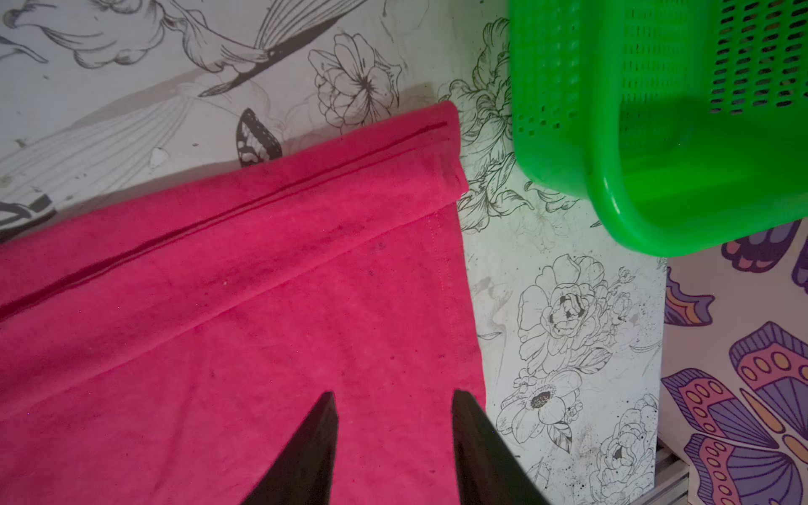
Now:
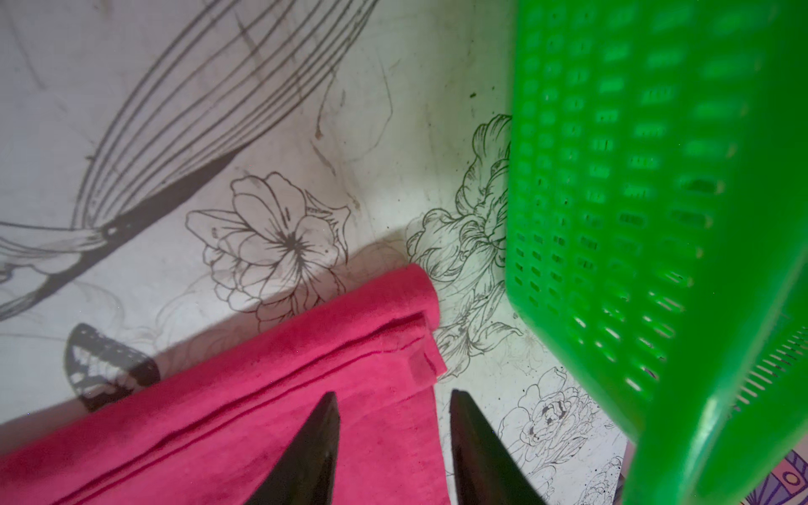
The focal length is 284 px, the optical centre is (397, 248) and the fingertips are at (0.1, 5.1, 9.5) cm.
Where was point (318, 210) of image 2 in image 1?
[382, 64]
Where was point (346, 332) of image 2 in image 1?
[399, 134]
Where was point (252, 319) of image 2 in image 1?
[337, 132]
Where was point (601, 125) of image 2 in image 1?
out of view
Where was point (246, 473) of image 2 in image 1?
[329, 236]
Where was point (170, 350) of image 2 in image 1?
[290, 141]
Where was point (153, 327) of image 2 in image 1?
[283, 122]
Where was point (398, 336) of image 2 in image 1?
[431, 135]
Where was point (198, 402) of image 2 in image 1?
[306, 165]
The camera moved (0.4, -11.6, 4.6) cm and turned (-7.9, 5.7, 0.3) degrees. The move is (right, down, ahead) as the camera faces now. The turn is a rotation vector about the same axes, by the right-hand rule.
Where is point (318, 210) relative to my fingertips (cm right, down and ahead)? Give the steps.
In image 1: (382, 64)
Lens distortion: small, but non-square pixels can throw off triangulation
Depth by eye ≈ 11.2 cm
Right of the camera = (x - centre x) × depth / focal length = (318 - 397) × 11.2 / 284 = -3.1 cm
Down from the camera = (y - centre y) × depth / focal length = (210 - 248) × 11.2 / 284 = -1.5 cm
From the fingertips = (right, down, depth) - fingertips = (-3.1, -1.5, 11.2) - (0.1, 5.1, 9.5) = (-3.2, -6.6, 1.7) cm
Between the fingers? no
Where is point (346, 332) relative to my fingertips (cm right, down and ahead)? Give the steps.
In image 1: (399, 134)
Lens distortion: small
With the camera's turn undone = (399, 134) rotated by (7.9, -5.7, -0.3) degrees = (369, 85)
Disparity in y = 85 - 332 = -247 px
Pixels from centre = 85 - 248 = -163 px
Depth = (focal length × move down - pixels from centre × move ahead) / disparity = (284 × (-11.6) - (-163) × 4.6) / (-247) = (-3294.4 - (-749.8)) / (-247) = -2544.6 / (-247) = 10.3 cm
Right of the camera ≈ -1.8 cm
Down from the camera ≈ 2.8 cm
From the fingertips = (right, down, depth) - fingertips = (-1.8, 2.8, 10.3) - (0.1, 5.1, 9.5) = (-1.9, -2.3, 0.8) cm
Between the fingers? no
